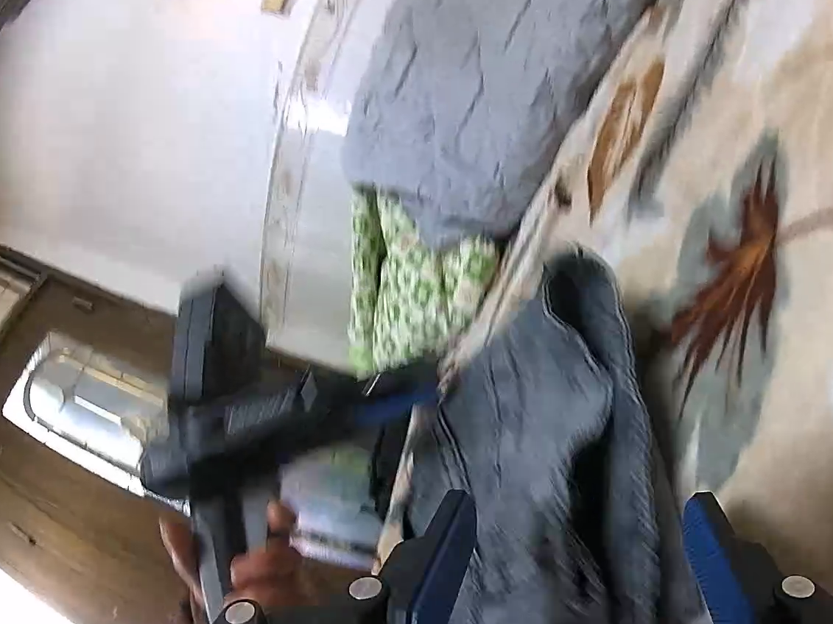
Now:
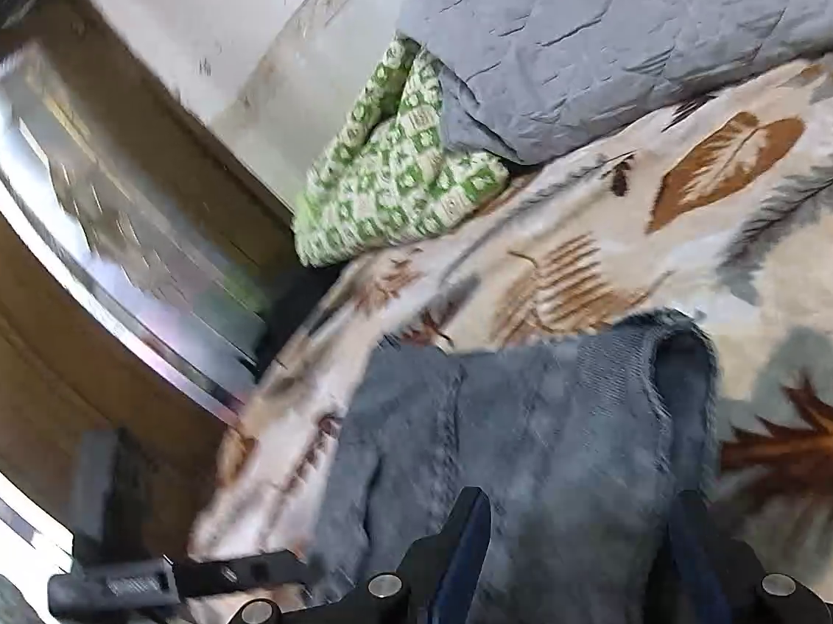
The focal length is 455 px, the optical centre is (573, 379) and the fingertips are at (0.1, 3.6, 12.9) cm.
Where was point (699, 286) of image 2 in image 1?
[616, 227]
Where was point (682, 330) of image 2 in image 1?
[565, 252]
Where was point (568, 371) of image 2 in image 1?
[503, 342]
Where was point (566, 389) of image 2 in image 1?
[508, 356]
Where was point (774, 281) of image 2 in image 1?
[673, 185]
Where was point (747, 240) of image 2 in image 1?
[643, 171]
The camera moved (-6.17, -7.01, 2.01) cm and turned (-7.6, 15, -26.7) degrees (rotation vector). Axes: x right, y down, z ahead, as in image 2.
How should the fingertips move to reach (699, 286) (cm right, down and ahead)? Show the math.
Same point in image 1: (616, 227)
Lens distortion: small
With the camera's turn undone = (616, 227) rotated by (7.6, -15, 26.7) degrees = (581, 170)
Parallax in x = 581 - 699 = -118 px
Pixels from centre = 581 - 573 = 8 px
Depth = (focal length * move right - pixels from centre * move ahead) / parallax = (455 * (-6.17) - 8 * 2.01) / (-118) = (-2807.35 - 16.08) / (-118) = -2823.43 / (-118) = 23.9 cm
Right of the camera ~ 6.9 cm
Down from the camera ~ -5.1 cm
From the fingertips = (right, down, depth) - fingertips = (6.9, -5.1, 23.9) - (0.1, 3.6, 12.9) = (6.8, -8.7, 11.0) cm
Between the fingers? no
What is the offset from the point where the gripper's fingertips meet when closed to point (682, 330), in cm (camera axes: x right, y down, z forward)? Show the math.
Same point in image 1: (565, 252)
Lens distortion: small
With the camera's turn undone = (565, 252) rotated by (7.6, -15, 26.7) degrees = (522, 165)
Parallax in y = 165 - 330 = -165 px
Pixels from centre = 165 - 379 = -214 px
Depth = (focal length * move down - pixels from centre * move ahead) / parallax = (455 * (-7.01) - (-214) * 2.01) / (-165) = (-3189.55 - (-430.14)) / (-165) = -2759.41 / (-165) = 16.7 cm
Right of the camera = (x - centre x) * depth / focal length = (682 - 573) * 16.7 / 455 = 4.0 cm
Down from the camera = (y - centre y) * depth / focal length = (330 - 379) * 16.7 / 455 = -1.8 cm
From the fingertips = (right, down, depth) - fingertips = (4.0, -1.8, 16.7) - (0.1, 3.6, 12.9) = (3.9, -5.4, 3.8) cm
Between the fingers? no
